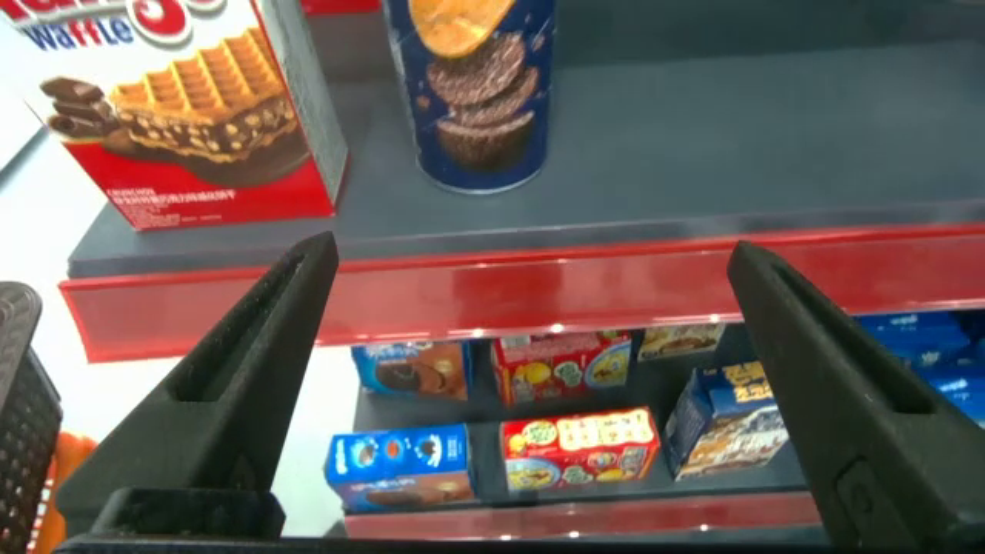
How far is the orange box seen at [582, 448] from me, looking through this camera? Somewhere near 475mm.
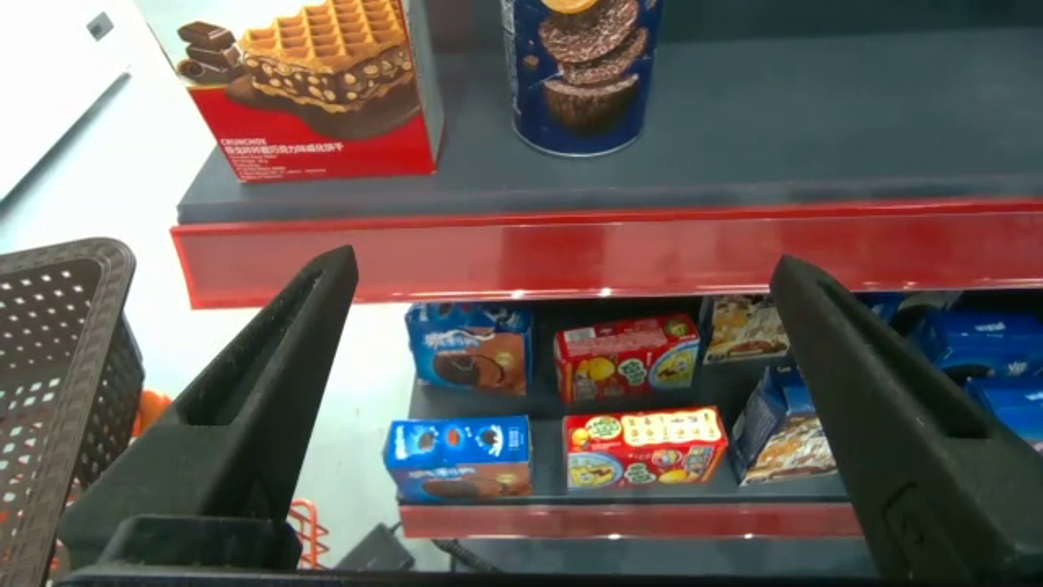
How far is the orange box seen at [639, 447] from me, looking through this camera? Somewhere near 490mm.
